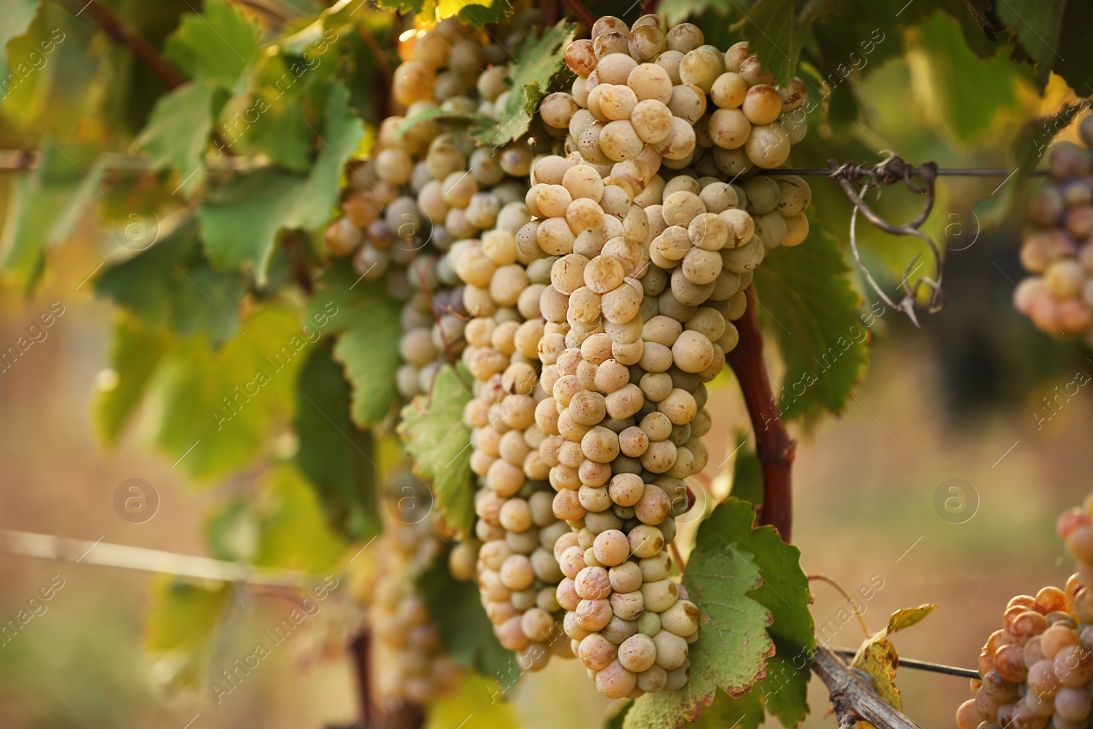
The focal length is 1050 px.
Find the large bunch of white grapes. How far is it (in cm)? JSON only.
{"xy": [647, 316], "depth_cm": 36.6}
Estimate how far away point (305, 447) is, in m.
0.573
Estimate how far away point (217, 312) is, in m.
0.567
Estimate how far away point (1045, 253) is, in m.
0.352
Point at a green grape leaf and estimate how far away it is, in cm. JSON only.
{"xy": [280, 197], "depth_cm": 50.2}
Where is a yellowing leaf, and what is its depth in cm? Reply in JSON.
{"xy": [443, 447], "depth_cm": 43.9}
